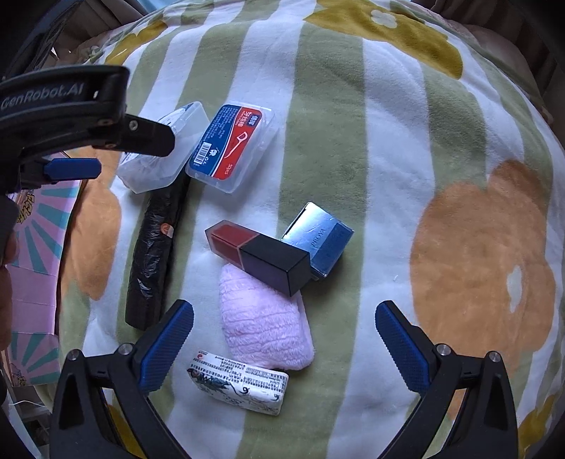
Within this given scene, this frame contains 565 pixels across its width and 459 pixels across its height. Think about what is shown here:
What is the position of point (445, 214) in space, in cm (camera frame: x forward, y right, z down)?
(15.0, 14.4, -2.3)

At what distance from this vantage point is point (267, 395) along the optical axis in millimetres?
101

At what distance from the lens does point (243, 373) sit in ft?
0.368

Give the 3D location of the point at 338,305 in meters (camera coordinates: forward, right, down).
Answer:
(0.152, 0.041, 0.048)

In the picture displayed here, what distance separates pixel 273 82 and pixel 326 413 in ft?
1.015

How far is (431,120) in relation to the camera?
5.82 inches

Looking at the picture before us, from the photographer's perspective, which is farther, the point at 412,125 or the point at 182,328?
the point at 412,125

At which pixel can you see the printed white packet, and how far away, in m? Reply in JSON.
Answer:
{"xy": [240, 387], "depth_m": 0.104}

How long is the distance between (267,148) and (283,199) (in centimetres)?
4.9

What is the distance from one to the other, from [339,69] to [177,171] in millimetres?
184

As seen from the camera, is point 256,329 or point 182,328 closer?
point 182,328

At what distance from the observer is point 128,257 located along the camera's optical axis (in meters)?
0.170

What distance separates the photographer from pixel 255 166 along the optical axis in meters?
0.172

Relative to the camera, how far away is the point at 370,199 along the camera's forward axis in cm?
16.2

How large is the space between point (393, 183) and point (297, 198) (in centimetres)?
8.3

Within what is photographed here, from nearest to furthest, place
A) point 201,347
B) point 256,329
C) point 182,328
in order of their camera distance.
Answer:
1. point 182,328
2. point 256,329
3. point 201,347

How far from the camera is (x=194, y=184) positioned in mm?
180

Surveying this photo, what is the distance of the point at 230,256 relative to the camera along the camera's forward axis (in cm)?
14.5
